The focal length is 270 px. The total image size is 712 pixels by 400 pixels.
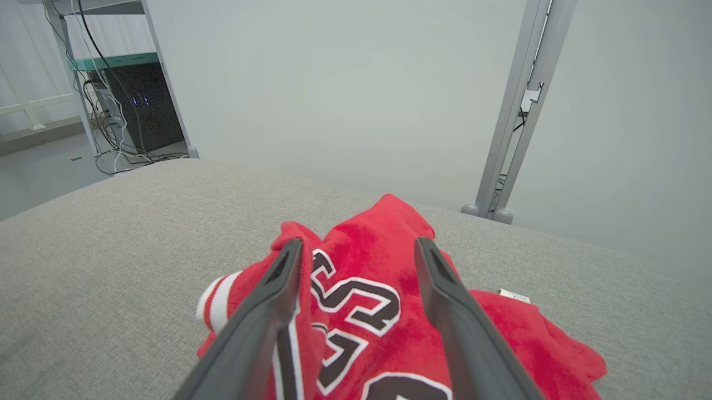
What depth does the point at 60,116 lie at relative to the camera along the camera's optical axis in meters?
1.884

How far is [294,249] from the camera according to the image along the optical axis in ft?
0.318

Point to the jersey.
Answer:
[362, 299]

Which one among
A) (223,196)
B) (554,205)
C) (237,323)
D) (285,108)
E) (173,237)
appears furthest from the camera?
(285,108)

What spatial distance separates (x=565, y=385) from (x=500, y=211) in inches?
19.55

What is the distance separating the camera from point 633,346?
191 mm

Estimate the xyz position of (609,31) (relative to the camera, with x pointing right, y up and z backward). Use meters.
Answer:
(0.385, 0.255, -0.393)

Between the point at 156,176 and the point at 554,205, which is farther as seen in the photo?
the point at 554,205

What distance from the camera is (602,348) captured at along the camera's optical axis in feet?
0.620

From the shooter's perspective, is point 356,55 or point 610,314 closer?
point 610,314

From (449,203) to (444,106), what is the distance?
216mm

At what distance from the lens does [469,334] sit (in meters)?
0.065

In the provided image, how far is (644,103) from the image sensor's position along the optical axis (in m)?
0.409

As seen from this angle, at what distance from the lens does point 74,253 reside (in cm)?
27.4

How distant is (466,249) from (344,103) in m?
0.469

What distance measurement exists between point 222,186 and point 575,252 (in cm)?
46.4

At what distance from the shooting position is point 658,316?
216mm

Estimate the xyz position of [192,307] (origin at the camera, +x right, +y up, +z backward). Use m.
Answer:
(-0.128, -0.086, -0.216)
